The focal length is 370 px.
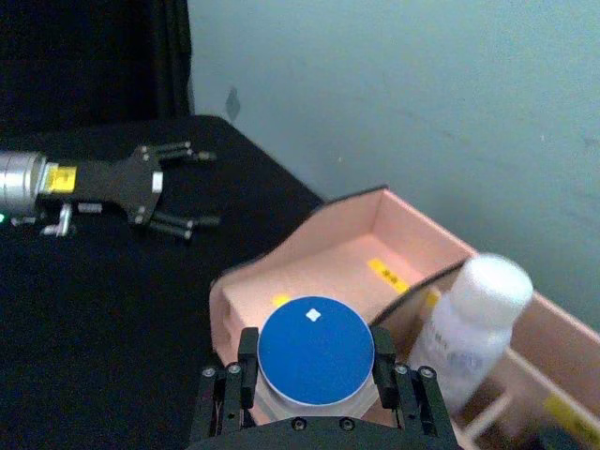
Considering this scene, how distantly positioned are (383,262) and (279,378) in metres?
0.234

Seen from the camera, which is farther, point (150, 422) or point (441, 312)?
point (150, 422)

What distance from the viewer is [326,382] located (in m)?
0.141

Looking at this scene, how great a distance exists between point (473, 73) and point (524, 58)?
0.046 meters

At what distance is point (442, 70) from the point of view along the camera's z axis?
14.76 inches

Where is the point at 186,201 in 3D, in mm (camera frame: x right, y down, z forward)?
(-166, -36, 551)

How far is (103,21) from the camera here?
74.9cm

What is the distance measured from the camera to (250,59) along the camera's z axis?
0.667 meters

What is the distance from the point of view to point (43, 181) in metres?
0.308

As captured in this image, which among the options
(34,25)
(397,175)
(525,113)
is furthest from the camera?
(34,25)

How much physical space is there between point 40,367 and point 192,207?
0.275 meters

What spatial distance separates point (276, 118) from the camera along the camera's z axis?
25.71 inches

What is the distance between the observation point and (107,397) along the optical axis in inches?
12.09

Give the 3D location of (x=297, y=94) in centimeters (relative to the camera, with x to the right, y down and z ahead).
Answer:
(0.0, -20.7, 58.3)

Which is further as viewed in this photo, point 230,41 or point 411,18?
point 230,41

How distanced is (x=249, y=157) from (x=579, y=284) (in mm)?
525

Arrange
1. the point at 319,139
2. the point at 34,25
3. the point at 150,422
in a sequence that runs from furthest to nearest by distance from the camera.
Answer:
1. the point at 34,25
2. the point at 319,139
3. the point at 150,422

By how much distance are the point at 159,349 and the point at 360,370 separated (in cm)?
26.5

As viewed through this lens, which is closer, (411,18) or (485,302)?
(485,302)

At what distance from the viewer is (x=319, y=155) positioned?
1.914ft

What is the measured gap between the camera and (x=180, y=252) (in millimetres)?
459

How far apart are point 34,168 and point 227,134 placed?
478 millimetres

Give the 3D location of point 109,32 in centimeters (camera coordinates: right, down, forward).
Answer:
(-39.4, -40.4, 76.6)
